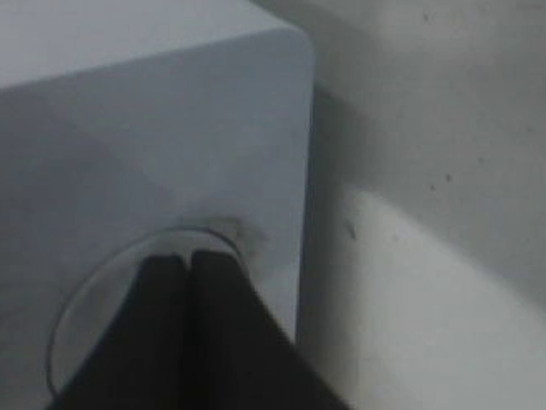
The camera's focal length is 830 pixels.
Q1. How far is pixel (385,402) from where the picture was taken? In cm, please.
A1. 16.9 centimetres

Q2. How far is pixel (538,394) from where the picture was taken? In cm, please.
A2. 13.5 centimetres

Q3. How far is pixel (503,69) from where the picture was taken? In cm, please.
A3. 12.2 centimetres

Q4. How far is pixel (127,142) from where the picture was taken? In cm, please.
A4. 11.3 centimetres

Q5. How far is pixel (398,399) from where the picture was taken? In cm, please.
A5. 16.5 centimetres

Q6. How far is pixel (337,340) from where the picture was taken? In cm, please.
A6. 17.7 centimetres

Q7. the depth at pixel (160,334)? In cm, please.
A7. 9.4 centimetres

